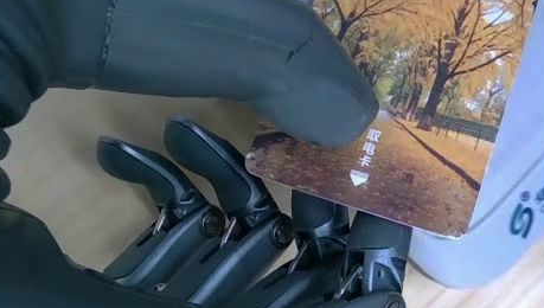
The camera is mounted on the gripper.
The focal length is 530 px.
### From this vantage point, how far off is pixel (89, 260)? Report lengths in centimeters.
19.1 cm

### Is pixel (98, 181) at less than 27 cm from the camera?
yep

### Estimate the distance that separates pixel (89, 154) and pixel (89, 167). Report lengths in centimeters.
0.4 cm

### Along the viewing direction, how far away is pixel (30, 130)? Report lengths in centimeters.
19.3 cm

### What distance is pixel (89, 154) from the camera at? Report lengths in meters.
0.193 m

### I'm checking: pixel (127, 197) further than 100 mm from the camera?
yep

